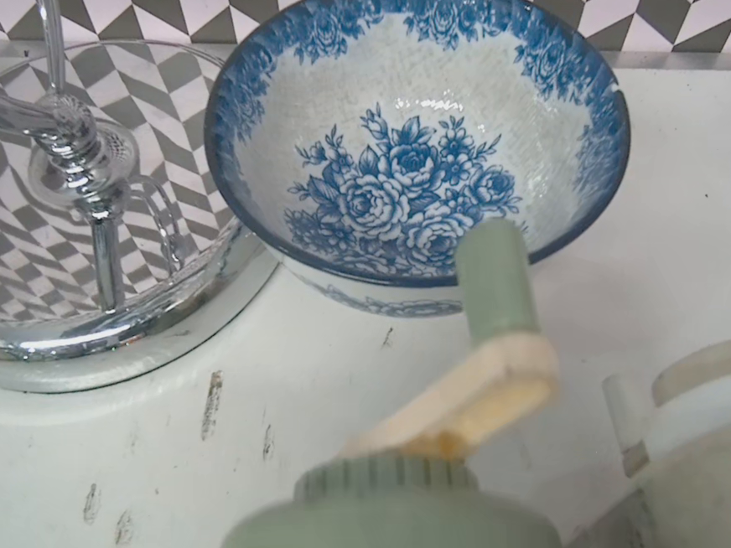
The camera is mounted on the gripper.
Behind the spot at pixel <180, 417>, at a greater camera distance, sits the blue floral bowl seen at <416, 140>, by 4.3 centimetres.
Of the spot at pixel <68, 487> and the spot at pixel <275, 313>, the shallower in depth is the spot at pixel <68, 487>.
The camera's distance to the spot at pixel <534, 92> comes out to 20.0 centimetres.
